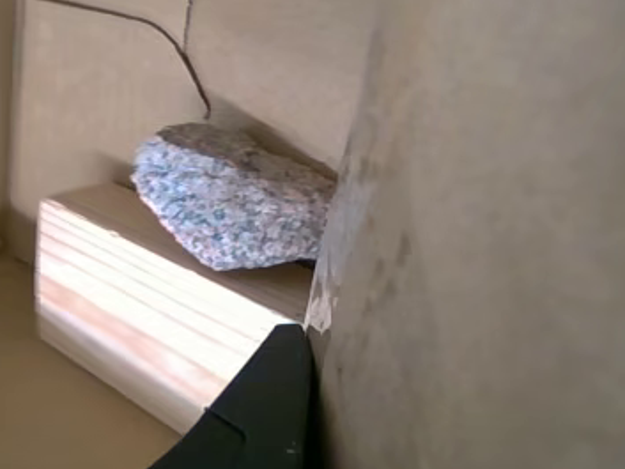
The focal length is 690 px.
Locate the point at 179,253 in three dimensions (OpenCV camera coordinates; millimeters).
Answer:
(-43, 6, 221)

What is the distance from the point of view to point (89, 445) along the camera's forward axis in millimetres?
220

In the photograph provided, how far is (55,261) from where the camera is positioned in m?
0.249

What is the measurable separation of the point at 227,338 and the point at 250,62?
93mm

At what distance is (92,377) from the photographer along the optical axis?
0.825ft

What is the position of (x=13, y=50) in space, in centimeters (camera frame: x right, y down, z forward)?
(-13.2, -8.2, 29.4)

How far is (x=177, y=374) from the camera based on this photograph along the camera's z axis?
0.227 m

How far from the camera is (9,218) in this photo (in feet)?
1.043

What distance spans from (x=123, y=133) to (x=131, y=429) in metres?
0.114

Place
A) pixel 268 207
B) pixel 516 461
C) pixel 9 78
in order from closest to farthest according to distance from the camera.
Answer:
pixel 516 461, pixel 268 207, pixel 9 78

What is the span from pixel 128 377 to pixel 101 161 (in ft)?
0.299

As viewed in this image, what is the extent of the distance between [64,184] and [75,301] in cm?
6.7

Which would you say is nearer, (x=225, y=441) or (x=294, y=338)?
(x=225, y=441)

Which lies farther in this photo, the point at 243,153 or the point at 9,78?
the point at 9,78

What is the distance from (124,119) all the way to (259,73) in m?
0.067

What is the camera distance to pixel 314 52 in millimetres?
219

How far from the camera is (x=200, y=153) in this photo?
0.214 m

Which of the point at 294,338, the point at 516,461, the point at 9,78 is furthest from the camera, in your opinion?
the point at 9,78

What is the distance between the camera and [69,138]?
0.285 metres

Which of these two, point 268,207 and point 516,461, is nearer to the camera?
point 516,461

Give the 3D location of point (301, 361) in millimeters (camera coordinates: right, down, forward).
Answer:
(-1, 17, 91)

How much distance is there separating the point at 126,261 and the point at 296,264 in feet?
0.192

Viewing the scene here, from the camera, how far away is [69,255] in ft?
0.800
